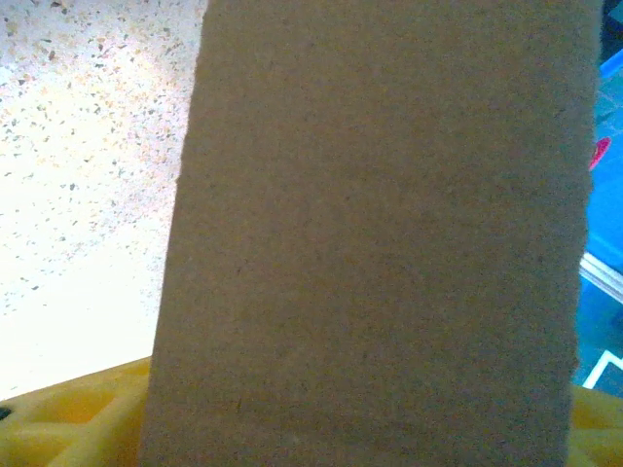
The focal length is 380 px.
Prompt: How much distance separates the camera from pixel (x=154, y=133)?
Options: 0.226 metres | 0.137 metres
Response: 0.226 metres

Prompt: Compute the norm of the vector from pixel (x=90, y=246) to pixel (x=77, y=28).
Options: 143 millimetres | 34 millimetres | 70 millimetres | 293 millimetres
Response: 143 millimetres

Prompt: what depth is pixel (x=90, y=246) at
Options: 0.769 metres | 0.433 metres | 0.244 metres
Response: 0.244 metres

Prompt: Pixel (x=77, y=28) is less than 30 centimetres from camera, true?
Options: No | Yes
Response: Yes

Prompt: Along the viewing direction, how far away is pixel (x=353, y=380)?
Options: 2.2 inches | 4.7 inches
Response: 2.2 inches

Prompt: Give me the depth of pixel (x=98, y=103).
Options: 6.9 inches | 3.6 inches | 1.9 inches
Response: 6.9 inches

